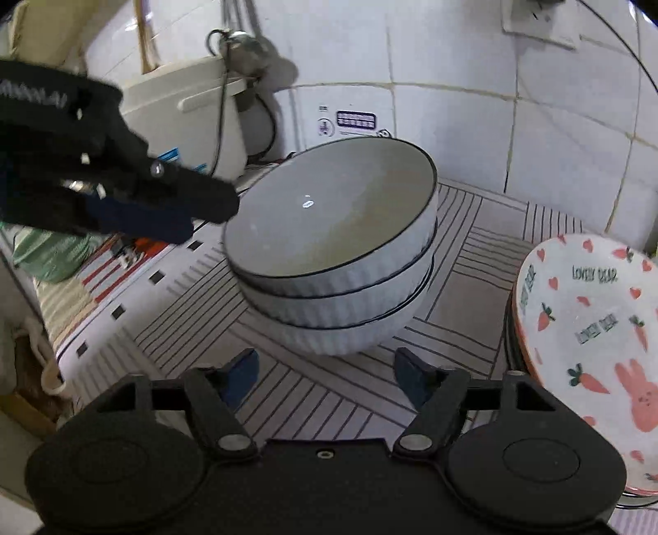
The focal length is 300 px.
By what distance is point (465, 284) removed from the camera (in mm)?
224

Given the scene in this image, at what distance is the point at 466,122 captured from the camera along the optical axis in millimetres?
294

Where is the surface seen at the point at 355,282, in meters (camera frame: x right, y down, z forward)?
(0.011, 0.000, 0.120)

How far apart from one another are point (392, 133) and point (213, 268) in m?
0.280

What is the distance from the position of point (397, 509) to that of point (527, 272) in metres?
0.173

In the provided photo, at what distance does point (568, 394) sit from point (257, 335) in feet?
0.687

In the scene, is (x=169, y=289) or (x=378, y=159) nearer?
(x=378, y=159)

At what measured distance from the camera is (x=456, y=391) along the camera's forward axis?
0.253 ft

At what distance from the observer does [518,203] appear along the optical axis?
300mm

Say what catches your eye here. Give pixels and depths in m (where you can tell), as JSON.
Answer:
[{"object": "plate", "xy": [592, 329]}, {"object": "white rice cooker", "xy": [185, 107], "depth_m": 0.290}]

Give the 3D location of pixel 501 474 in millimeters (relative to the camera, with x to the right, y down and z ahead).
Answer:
(33, 36, 41)

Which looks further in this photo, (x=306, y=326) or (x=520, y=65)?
(x=520, y=65)

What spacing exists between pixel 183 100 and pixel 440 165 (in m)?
0.329

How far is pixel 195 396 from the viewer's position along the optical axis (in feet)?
0.241

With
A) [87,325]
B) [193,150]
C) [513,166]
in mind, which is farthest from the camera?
[193,150]

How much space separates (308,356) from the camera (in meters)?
0.197

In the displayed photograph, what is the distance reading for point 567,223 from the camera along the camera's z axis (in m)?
0.263

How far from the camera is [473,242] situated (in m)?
0.262
